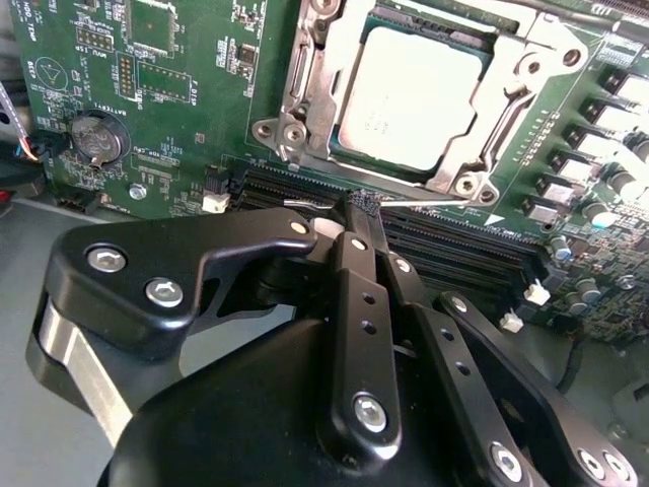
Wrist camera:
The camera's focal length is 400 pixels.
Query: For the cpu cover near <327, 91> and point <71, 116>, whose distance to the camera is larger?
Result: point <71, 116>
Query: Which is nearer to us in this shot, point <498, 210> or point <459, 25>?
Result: point <459, 25>
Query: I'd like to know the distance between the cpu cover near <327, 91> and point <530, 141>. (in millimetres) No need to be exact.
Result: 78 mm
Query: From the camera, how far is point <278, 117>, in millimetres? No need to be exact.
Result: 153 mm
